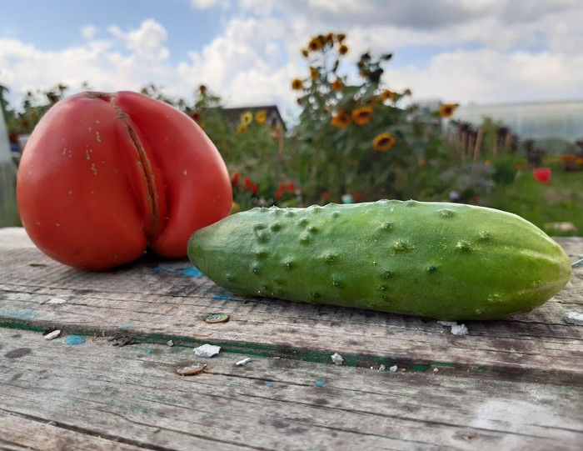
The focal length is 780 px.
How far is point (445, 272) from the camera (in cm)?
23.3
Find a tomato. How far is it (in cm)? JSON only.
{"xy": [118, 180], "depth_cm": 29.4}
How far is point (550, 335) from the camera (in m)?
0.230
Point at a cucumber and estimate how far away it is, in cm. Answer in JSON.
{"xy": [385, 257], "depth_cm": 24.2}
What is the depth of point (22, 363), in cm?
23.0
